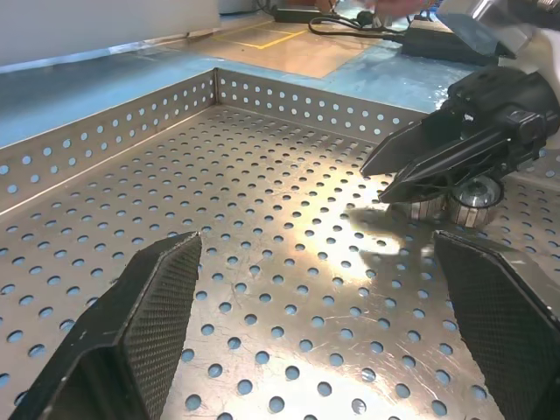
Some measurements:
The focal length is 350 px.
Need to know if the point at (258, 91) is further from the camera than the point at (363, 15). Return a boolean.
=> false
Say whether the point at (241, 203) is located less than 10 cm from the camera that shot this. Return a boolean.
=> false
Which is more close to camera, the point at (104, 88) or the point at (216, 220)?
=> the point at (216, 220)
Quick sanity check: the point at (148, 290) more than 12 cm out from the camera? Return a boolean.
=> false
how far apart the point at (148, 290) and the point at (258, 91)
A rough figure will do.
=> 34 cm
